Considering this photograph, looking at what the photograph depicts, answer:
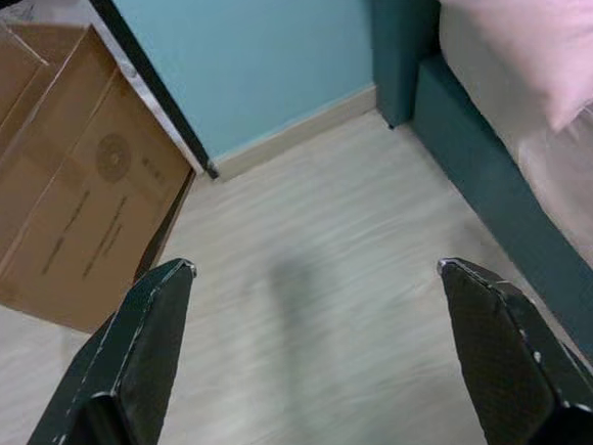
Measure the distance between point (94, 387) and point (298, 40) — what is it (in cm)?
82.6

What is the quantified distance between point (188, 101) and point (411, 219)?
508 millimetres

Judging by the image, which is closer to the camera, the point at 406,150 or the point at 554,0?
the point at 554,0

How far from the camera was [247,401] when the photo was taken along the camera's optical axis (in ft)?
2.600

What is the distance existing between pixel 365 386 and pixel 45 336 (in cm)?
69.1

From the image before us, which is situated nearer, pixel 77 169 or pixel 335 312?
pixel 77 169

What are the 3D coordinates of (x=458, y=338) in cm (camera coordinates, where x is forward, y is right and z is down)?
(9.9, 3.9, 2.8)

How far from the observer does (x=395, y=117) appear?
3.086 ft

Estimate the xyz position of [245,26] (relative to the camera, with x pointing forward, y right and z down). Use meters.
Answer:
(0.736, -0.090, -0.347)

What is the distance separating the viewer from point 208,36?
2.376 ft

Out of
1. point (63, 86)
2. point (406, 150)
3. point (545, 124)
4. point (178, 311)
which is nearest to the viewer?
point (178, 311)

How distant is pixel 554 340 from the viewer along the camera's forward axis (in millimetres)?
72

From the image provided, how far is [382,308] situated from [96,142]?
602 millimetres

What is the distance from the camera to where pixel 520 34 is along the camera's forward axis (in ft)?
1.405

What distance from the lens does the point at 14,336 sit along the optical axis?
907 mm

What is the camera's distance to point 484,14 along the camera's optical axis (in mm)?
453

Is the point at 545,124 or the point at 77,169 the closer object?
the point at 545,124

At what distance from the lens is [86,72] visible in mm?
647

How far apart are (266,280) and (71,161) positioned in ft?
1.420

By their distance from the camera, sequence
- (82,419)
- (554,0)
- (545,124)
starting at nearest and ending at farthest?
(82,419) → (554,0) → (545,124)

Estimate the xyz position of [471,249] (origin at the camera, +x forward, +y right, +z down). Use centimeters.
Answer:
(82.4, 34.4, 5.2)

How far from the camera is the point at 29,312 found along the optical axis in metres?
0.642

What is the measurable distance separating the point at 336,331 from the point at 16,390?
2.249 feet
